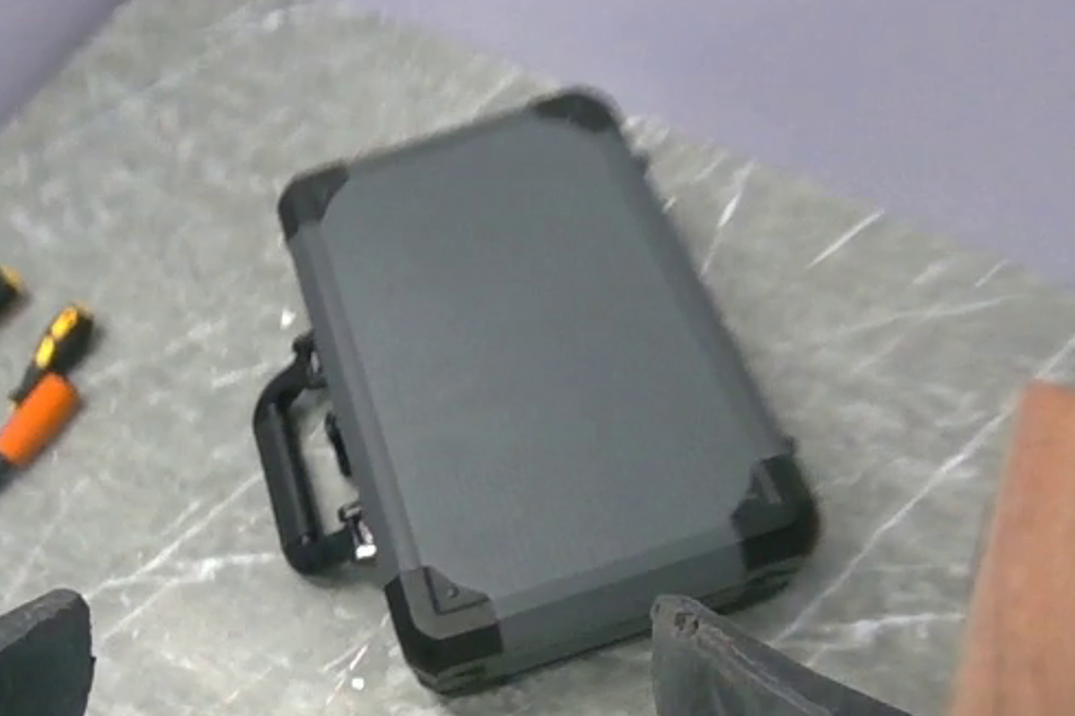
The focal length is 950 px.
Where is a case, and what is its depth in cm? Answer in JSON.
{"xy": [561, 449], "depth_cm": 48.2}
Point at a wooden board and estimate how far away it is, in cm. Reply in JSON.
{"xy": [1052, 587], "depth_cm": 50.6}
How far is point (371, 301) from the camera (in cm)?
53.3
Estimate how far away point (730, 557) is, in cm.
45.1
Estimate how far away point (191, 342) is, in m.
0.659
